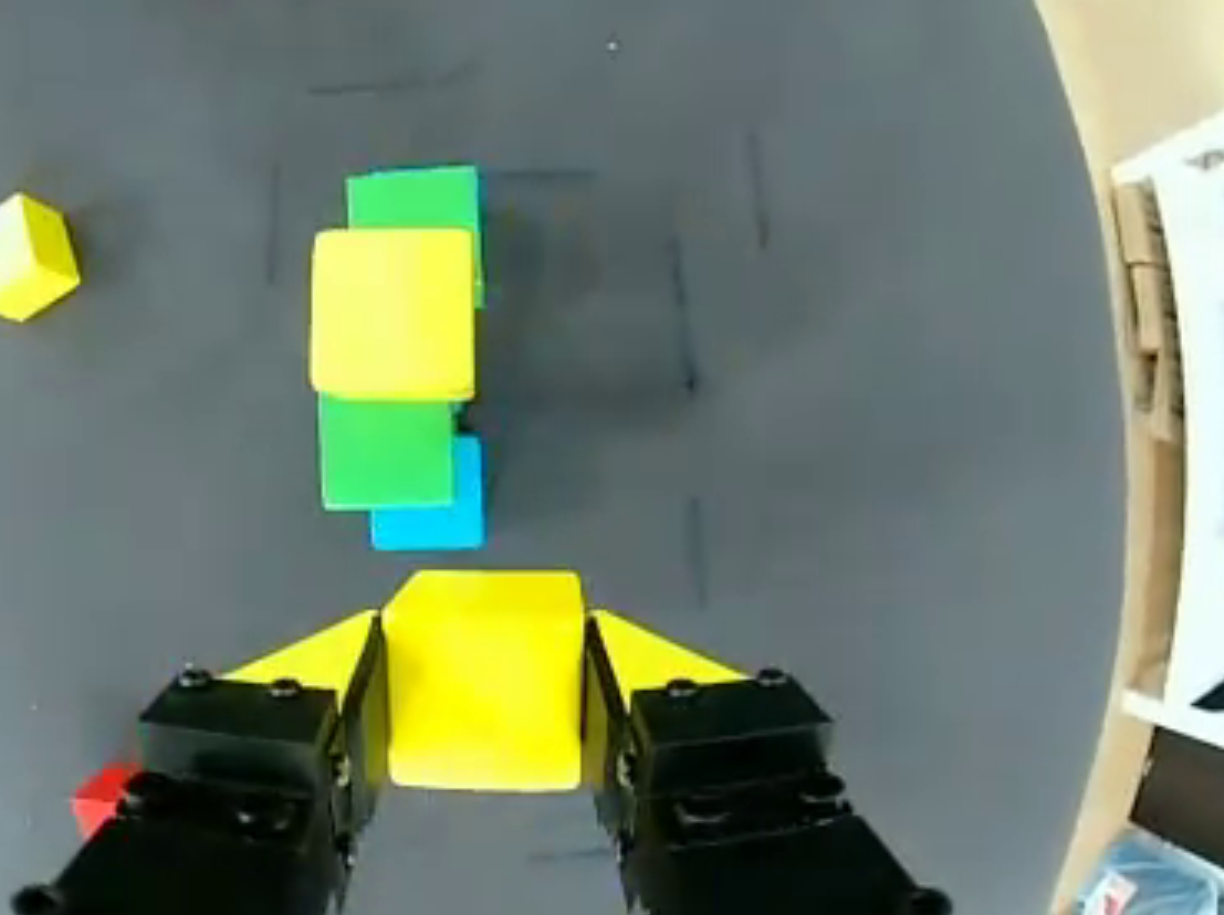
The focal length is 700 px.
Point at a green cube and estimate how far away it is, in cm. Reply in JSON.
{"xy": [379, 449], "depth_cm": 15.5}
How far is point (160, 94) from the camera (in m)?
0.222
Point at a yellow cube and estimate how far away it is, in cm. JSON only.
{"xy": [389, 290], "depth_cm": 12.6}
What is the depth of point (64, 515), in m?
0.206
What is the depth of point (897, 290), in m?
0.221
